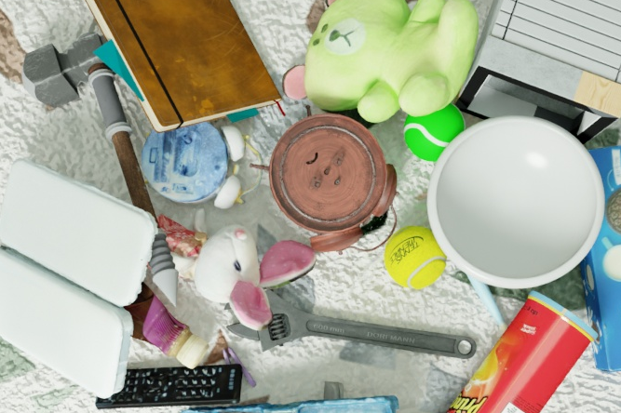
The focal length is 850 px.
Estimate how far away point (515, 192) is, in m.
0.846
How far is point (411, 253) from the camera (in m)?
0.861
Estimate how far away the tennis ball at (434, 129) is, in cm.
89.7
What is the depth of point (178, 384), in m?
0.878
